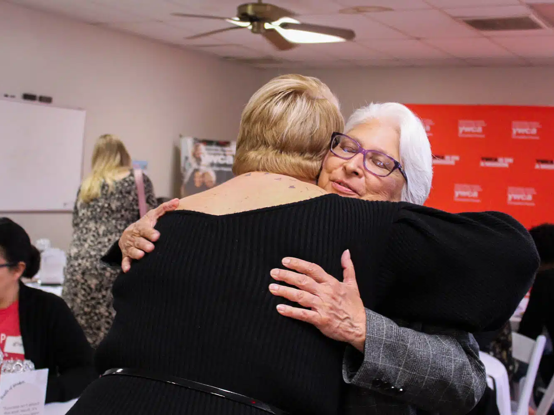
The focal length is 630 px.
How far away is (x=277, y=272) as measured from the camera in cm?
101

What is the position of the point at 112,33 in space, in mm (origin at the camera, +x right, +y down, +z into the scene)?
(-1762, -1871, 6766)

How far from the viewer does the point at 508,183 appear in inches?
267

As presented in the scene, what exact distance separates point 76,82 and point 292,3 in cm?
250

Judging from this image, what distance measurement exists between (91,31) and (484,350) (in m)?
5.09

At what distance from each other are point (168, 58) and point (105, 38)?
1.04 m

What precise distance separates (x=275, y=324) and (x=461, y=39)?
582 cm

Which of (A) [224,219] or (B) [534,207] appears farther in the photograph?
(B) [534,207]

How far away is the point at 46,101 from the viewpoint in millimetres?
6024

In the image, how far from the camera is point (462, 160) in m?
7.02

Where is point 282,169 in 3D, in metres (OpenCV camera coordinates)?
(0.01, -0.07, 1.16)

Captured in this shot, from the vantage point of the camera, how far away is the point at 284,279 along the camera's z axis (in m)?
1.01

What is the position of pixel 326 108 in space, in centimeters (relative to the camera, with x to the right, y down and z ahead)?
(10, -19, 121)

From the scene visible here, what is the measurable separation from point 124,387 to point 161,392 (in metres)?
0.07

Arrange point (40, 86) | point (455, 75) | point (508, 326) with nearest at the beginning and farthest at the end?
1. point (508, 326)
2. point (40, 86)
3. point (455, 75)

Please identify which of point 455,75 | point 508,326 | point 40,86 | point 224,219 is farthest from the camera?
point 455,75

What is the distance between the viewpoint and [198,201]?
44.1 inches

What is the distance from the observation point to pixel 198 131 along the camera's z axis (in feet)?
27.0

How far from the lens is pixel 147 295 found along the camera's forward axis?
1072 mm

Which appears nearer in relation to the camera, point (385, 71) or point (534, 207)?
point (534, 207)

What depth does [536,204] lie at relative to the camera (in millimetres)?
6659

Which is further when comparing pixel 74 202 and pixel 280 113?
pixel 74 202

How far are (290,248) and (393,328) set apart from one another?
252mm
